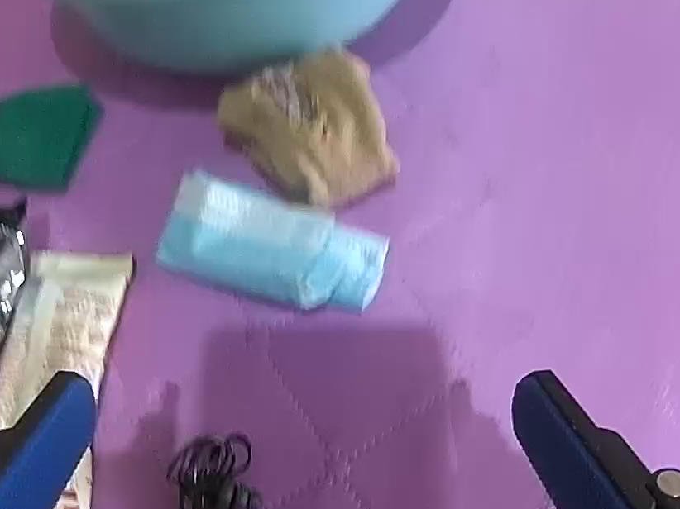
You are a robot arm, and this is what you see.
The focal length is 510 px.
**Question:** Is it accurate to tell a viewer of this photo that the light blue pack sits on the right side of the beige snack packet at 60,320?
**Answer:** Yes.

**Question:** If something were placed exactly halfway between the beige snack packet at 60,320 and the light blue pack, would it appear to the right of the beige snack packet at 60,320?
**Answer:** Yes.

